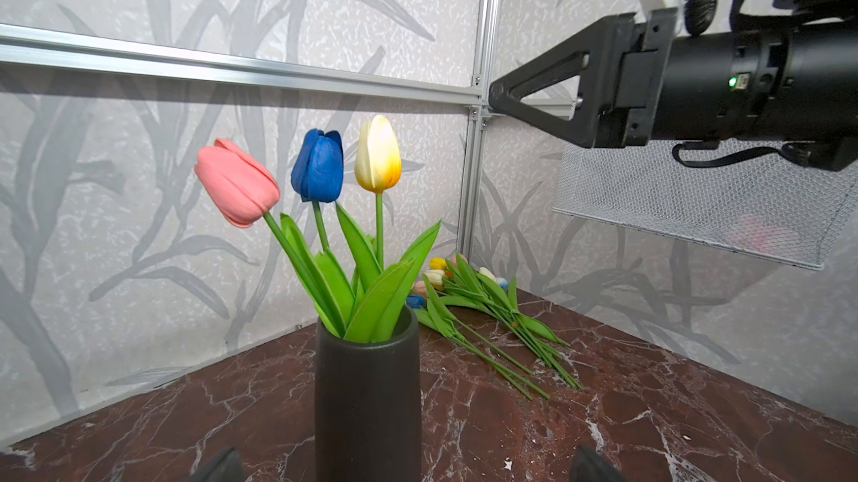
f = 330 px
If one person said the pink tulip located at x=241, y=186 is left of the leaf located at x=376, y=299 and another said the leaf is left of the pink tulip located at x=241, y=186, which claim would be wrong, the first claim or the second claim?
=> the second claim
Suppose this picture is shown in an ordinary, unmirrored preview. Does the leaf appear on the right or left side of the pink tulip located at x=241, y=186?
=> right
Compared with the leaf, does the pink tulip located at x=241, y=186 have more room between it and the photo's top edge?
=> no
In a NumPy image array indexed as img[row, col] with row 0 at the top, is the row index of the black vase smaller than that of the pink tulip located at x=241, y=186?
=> no
